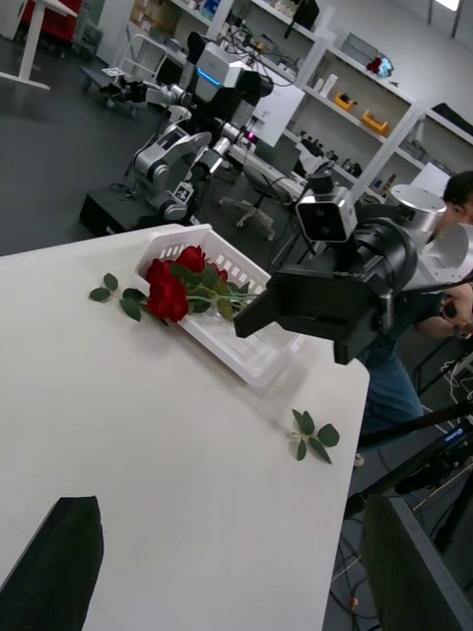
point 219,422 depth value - 64 cm
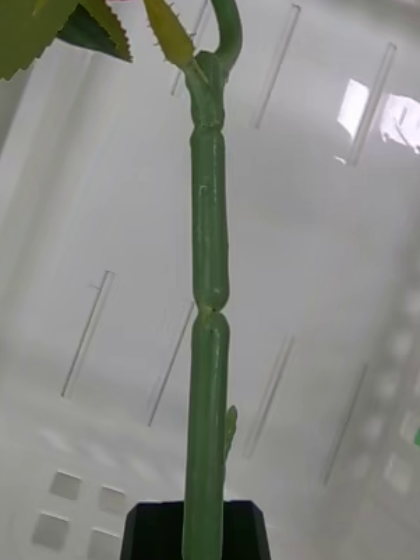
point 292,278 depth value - 31 cm
